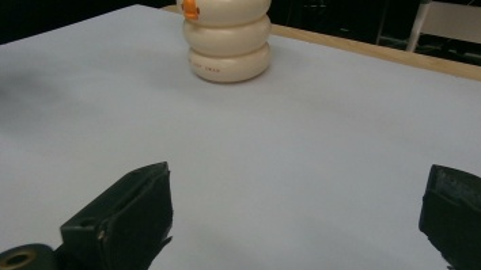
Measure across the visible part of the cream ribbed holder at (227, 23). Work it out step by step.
Real size ≈ 8.7 cm
Edge pixels: (188, 41), (266, 41)
Apparent size = 266 − 188 = 78 px
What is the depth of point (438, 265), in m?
0.178
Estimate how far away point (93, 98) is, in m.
0.329
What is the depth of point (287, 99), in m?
0.320
